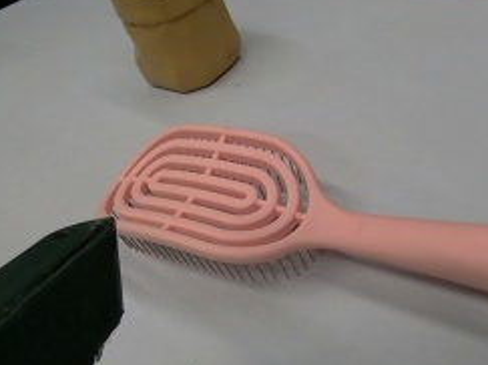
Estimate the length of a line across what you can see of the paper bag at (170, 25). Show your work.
True size: about 7.3 cm
Edges: (134, 41), (224, 3)
Size in the image = sqrt((224 - 134)^2 + (41 - 3)^2) = 98 px
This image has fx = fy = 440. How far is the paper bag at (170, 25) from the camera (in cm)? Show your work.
Distance = focal length * true size / size in the image = 440 * 7.3 / 98 = 32.8 cm
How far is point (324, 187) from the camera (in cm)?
24.5
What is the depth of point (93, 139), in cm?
31.9
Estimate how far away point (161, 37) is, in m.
0.308
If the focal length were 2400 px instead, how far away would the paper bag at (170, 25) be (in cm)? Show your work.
Distance = focal length * true size / size in the image = 2400 * 7.3 / 98 = 178.8 cm
